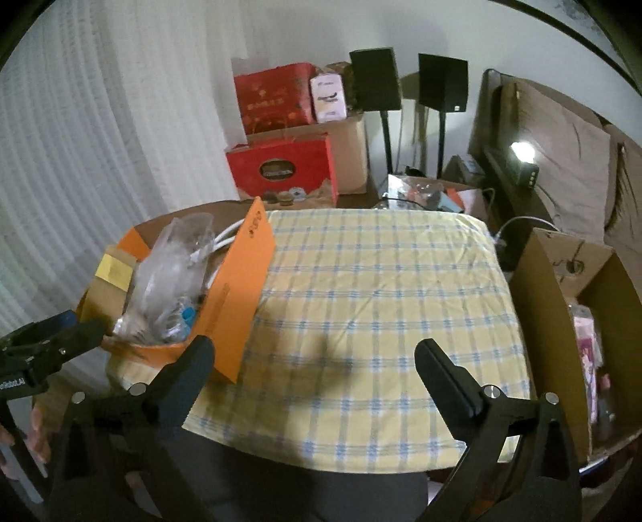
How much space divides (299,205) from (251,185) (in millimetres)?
170

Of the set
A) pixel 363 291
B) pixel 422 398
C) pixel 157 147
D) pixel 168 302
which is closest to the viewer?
pixel 422 398

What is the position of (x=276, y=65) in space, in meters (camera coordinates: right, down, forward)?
(-0.156, -0.825, 0.760)

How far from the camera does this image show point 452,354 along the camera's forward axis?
231 mm

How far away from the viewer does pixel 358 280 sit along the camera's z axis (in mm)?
331

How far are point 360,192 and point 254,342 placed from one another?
26.95 inches

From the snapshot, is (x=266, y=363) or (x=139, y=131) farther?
(x=139, y=131)

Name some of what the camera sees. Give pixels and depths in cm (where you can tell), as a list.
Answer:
- brown cardboard box (569, 304)
- sofa (562, 133)
- orange cardboard box (237, 281): 26.9 cm
- yellow checked cloth (381, 289): 31.3 cm

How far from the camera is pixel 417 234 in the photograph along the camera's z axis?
0.377 meters

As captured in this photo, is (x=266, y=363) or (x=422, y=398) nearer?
(x=422, y=398)

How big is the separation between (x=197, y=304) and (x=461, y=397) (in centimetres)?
34.5

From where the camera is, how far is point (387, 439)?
0.596 feet

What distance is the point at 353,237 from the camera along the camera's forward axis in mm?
395

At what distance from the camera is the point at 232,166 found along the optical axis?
714 mm

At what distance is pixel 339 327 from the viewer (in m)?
0.284

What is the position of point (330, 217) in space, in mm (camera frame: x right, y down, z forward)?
(28, -89, 444)

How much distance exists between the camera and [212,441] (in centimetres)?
20.0

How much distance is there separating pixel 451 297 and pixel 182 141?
0.607 meters
